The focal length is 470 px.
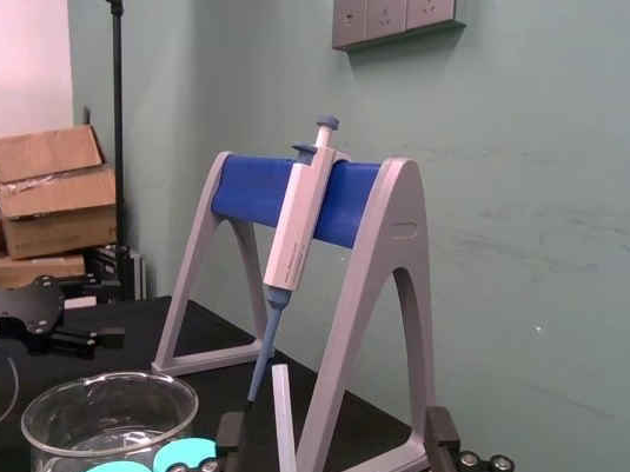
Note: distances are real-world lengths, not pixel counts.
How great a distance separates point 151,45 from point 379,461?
158.9 centimetres

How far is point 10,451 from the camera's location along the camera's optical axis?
0.39m

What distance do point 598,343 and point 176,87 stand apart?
133.0 cm

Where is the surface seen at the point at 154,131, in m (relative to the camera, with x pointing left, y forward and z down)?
(0.555, 1.618, -0.362)

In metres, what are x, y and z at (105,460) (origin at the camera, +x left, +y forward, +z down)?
(0.101, 0.216, 0.109)

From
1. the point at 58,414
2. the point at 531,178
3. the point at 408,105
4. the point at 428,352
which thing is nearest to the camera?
the point at 58,414

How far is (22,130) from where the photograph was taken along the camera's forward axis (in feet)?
7.55

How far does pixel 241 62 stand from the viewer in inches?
46.28

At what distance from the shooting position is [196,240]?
540 millimetres

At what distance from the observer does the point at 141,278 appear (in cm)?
172.0

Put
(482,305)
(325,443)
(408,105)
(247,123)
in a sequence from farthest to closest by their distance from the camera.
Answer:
(247,123) > (408,105) > (482,305) > (325,443)

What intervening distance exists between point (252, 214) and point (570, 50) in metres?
0.47

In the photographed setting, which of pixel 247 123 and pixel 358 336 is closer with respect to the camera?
pixel 358 336

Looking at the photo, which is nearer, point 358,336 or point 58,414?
point 58,414

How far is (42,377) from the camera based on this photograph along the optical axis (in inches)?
20.76

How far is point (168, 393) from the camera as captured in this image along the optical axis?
0.29 metres

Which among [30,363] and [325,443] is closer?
[325,443]

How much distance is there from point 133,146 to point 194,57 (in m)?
0.56

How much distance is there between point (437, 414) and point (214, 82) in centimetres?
126.2

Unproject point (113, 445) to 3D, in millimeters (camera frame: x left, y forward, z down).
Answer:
(124, 275, 129)

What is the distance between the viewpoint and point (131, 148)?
1.80 m

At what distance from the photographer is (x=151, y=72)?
1.61 metres

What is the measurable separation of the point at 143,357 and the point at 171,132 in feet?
3.51
